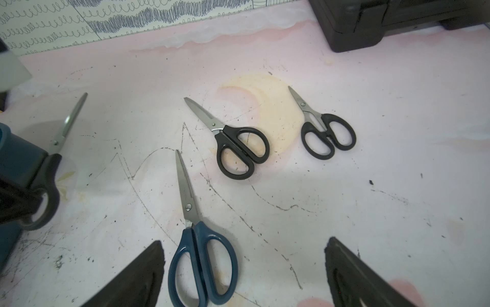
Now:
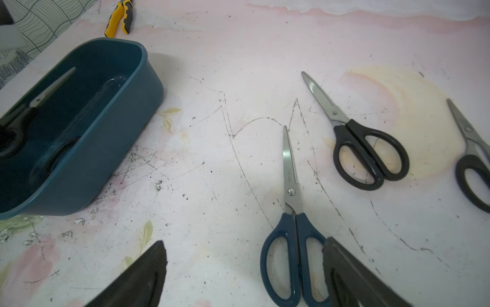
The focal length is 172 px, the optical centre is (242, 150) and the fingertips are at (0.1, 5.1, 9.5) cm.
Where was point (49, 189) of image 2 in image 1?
out of view
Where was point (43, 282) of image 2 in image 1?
out of view
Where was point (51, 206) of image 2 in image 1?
out of view
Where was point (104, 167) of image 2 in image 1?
out of view
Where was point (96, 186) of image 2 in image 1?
out of view
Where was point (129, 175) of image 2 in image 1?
[21, 267]
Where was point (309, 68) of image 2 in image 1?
[191, 93]
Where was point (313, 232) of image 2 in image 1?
[211, 234]
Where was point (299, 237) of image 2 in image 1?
[198, 245]
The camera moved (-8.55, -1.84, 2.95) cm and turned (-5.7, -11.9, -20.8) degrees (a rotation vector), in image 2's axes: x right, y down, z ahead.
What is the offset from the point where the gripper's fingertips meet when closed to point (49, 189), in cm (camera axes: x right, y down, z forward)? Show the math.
In image 1: out of view, so can't triangulate
Depth by eye ≈ 17.3 cm
Right of the camera ≈ -19.5 cm
Down from the camera ≈ 3.8 cm
From the fingertips = (right, down, depth) − fingertips = (-19.5, 3.8, 17.3) − (0.1, 5.1, 9.5) = (-19.6, -1.3, 7.8) cm
Would the fingertips close on that exact spot? no
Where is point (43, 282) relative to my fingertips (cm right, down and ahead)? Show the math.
In image 1: out of view, so can't triangulate
Depth by eye ≈ 19.5 cm
Right of the camera ≈ -22.7 cm
Down from the camera ≈ 14.0 cm
From the fingertips = (right, down, depth) − fingertips = (-22.7, 14.0, 19.5) − (0.1, 5.1, 9.5) = (-22.8, 8.9, 10.0) cm
Would the fingertips close on that exact spot? no
